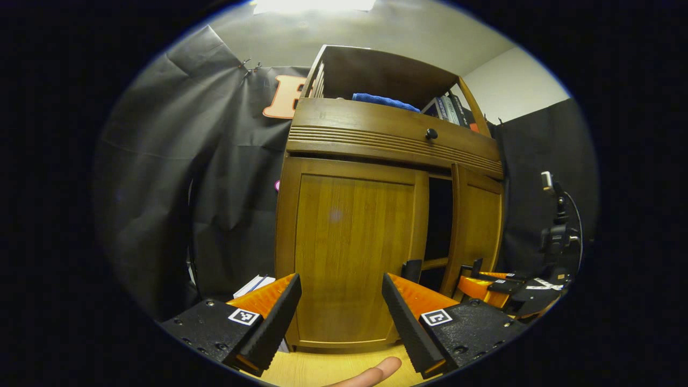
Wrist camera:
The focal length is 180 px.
What is the depth value of the surface at [371, 92]? No need to be exact. 64 centimeters
Give me the depth of the brown wooden double-door shoe cabinet at [377, 140]. No need to be exact. 29 centimeters
Distance of the surface at [374, 243] relative to the surface at [398, 285]? No need to be exact. 15 centimeters
The surface at [398, 285] — depth? No need to be exact. 12 centimeters
What's the depth to the surface at [320, 123]? No need to be exact. 29 centimeters
Could you figure out which of the surface at [290, 237] and the surface at [263, 148] is farther away? the surface at [263, 148]
Report the depth value at the surface at [405, 86]. No need to be exact. 57 centimeters
